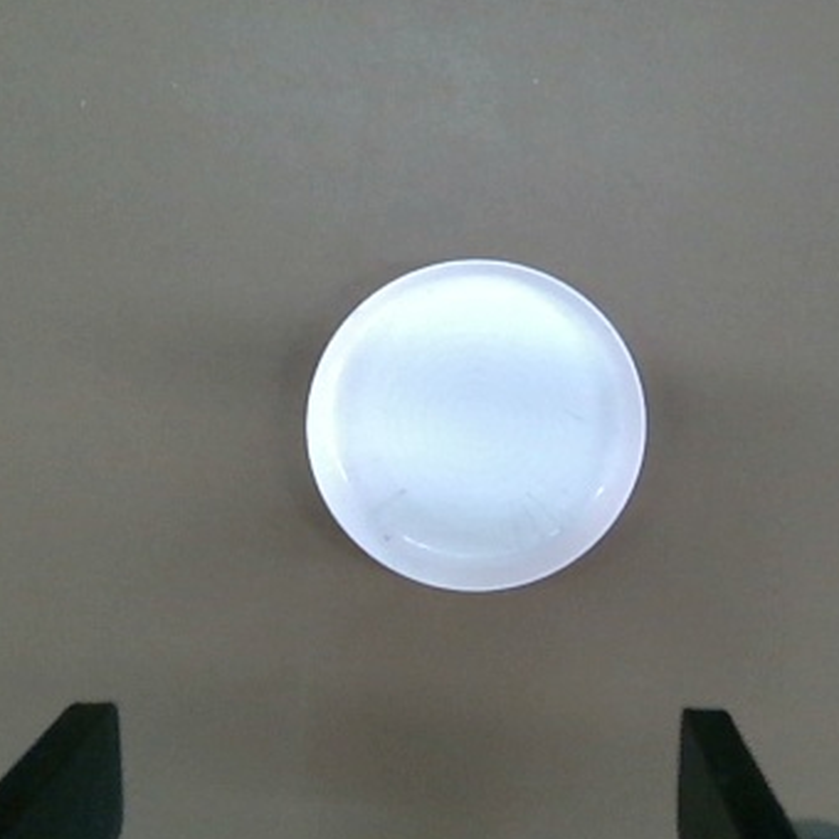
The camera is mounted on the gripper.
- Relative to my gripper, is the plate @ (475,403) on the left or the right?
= right
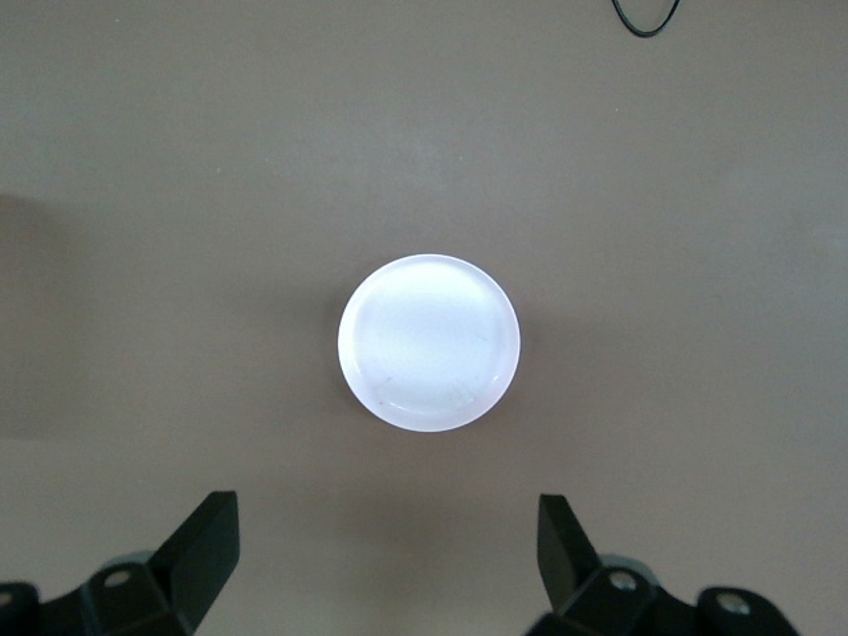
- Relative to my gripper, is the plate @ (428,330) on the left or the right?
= right
